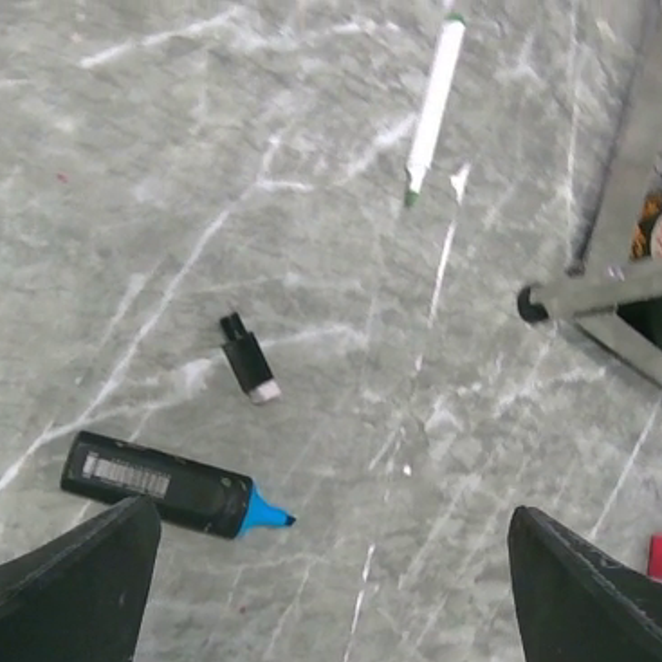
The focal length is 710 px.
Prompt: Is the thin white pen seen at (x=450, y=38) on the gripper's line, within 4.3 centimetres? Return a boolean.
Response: false

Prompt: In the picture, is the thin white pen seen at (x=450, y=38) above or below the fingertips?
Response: The thin white pen seen at (x=450, y=38) appears above the fingertips in the picture.

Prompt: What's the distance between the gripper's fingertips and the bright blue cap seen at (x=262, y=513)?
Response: The bright blue cap seen at (x=262, y=513) is 16.1 centimetres away.

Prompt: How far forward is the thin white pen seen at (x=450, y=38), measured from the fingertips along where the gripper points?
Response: Around 32.7 centimetres to go.

